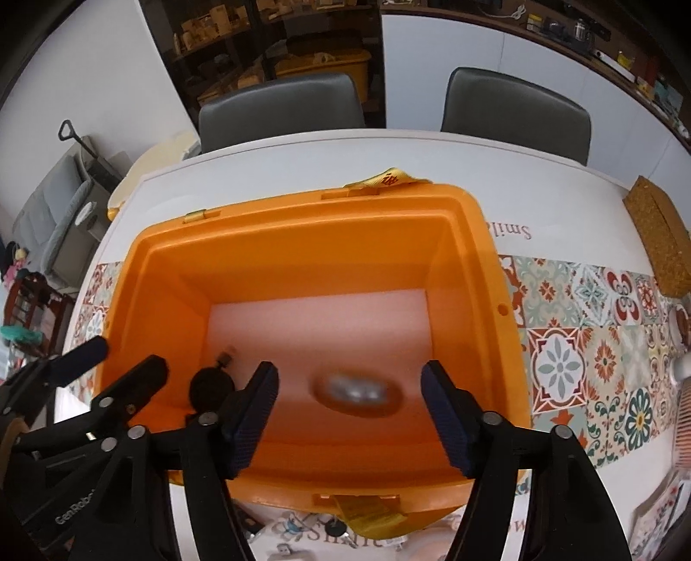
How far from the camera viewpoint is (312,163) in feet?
1.370

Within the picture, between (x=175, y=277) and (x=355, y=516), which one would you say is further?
(x=175, y=277)

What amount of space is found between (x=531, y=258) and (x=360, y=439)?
309mm

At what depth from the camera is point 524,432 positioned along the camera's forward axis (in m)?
0.064

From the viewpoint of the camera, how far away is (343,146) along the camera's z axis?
0.433 metres

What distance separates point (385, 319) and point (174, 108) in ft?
5.573

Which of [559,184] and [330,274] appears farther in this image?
[559,184]

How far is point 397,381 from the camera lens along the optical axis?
24.4cm

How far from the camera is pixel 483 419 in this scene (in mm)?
69

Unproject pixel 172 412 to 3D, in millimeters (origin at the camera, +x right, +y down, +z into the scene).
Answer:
(-175, 113, 202)

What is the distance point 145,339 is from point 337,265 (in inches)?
7.48

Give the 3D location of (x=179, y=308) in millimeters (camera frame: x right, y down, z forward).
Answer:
(-180, 12, 241)

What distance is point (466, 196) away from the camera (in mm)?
164

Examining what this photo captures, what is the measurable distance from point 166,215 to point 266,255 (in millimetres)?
378

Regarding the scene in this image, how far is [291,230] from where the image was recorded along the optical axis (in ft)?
0.618

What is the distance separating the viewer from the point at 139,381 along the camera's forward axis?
9.7cm

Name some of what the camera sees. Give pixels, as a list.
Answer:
- cork block [661, 242]
